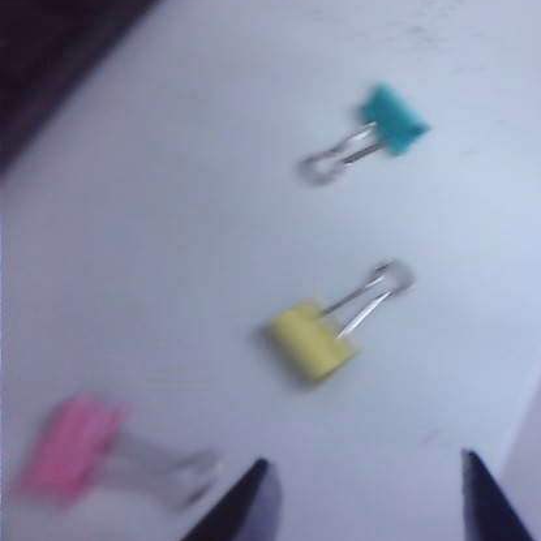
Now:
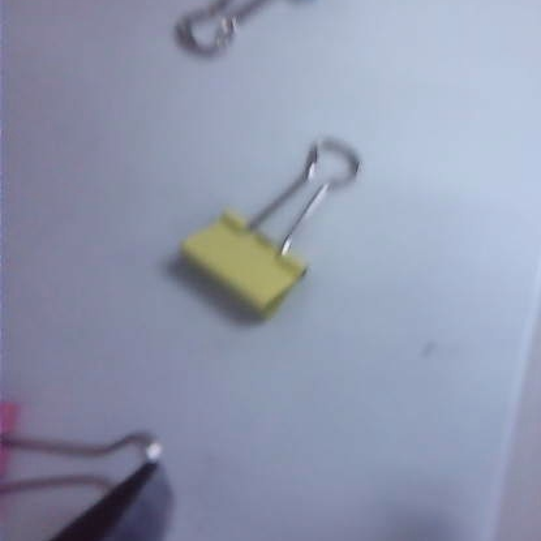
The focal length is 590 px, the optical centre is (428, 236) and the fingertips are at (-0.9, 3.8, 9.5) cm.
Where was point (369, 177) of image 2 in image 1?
[417, 294]
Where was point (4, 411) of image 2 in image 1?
[113, 415]
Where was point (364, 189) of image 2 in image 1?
[412, 302]
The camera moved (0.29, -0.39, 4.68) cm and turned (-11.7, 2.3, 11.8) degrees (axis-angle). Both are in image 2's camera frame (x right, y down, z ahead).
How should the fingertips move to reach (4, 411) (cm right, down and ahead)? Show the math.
In image 1: (113, 415)
Lens distortion: small
With the camera's turn undone = (113, 415) rotated by (11.7, -2.3, -11.8) degrees = (129, 353)
Parallax in x = 129 − 4 = 125 px
Pixels from centre = 129 − 428 = -299 px
Depth = (focal length × move right − pixels from centre × move ahead) / parallax = (590 × 0.29 − (-299) × 4.68) / 125 = (171.1 − (-1399.32)) / 125 = 1570.42 / 125 = 12.6 cm
Right of the camera = (x − centre x) × depth / focal length = (4 − 428) × 12.6 / 590 = -9.1 cm
Down from the camera = (y − centre y) × depth / focal length = (411 − 236) × 12.6 / 590 = 3.7 cm
Offset = (right, down, depth) − fingertips = (-9.1, 3.7, 12.6) − (-0.9, 3.8, 9.5) = (-8.2, -0.1, 3.1) cm
If I closed now, would that point be between the fingertips? no
